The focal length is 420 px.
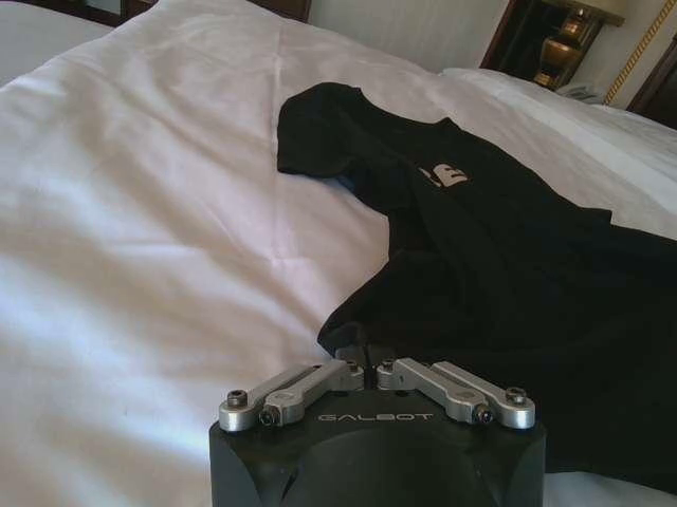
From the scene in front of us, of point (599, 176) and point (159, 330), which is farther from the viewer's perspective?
point (599, 176)

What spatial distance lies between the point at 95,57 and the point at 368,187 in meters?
0.428

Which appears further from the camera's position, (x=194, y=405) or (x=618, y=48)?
(x=618, y=48)

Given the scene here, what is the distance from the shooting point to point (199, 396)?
21.6 cm

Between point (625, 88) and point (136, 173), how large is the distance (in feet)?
8.454

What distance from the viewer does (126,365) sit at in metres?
0.218

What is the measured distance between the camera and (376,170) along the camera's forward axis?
43.7 cm

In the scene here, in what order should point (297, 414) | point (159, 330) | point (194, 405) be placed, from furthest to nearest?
point (159, 330), point (194, 405), point (297, 414)

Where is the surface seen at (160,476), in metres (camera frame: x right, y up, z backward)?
(-0.080, -0.096, -0.183)

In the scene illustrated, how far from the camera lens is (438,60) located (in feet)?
11.500

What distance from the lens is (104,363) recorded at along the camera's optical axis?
0.708 feet

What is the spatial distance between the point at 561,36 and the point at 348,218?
2584 millimetres

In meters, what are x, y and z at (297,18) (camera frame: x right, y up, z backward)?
(-0.289, 1.606, -2.749)

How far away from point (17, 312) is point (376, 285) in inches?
8.51

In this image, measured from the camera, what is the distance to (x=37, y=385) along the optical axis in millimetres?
198

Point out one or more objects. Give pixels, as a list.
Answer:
- black fabric (508, 264)

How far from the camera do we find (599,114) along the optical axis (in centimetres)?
130.5

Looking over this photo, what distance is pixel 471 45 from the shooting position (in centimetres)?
346.8
